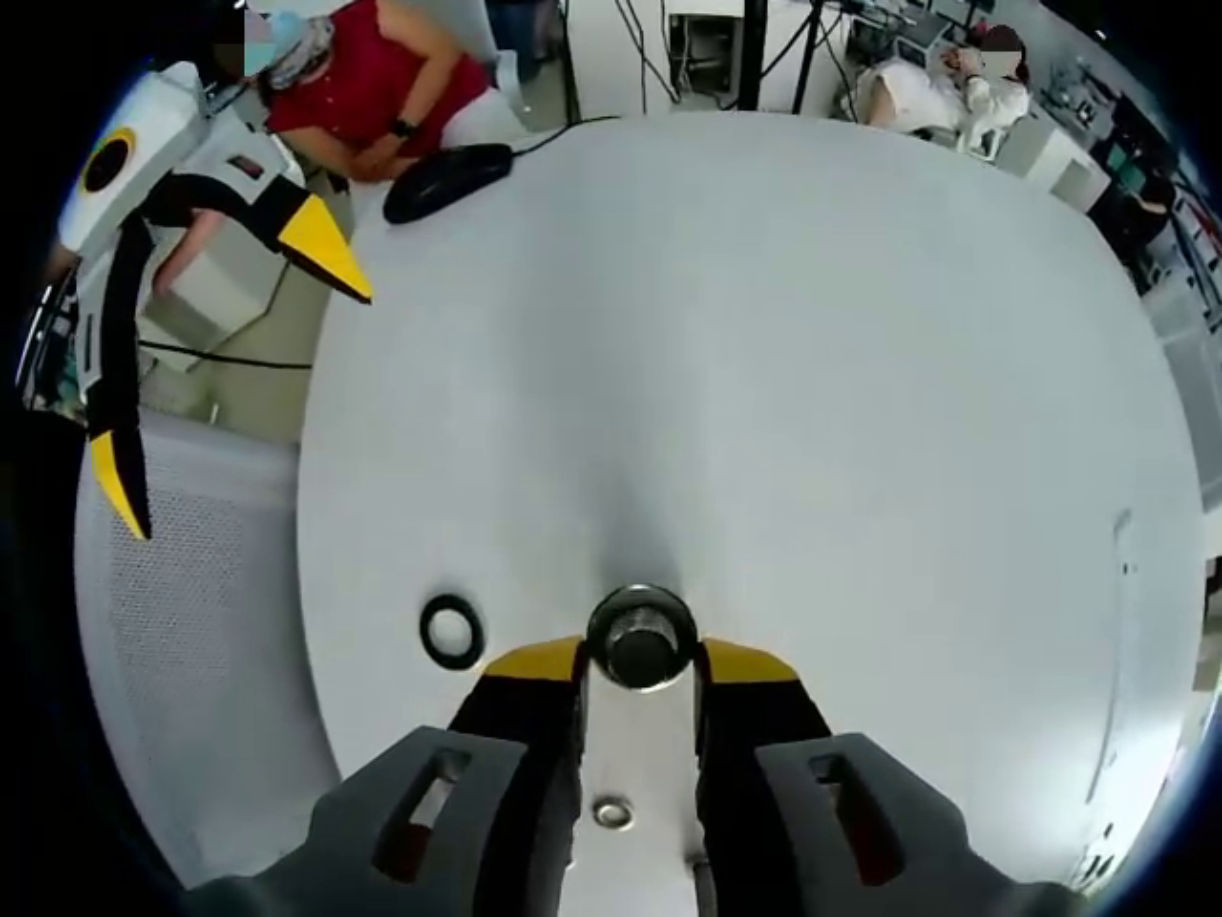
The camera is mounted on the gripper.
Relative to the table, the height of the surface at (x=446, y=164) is 0.029 m.
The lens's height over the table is 0.170 m.
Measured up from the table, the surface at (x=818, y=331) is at 0.000 m.
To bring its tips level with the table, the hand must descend 0.033 m.
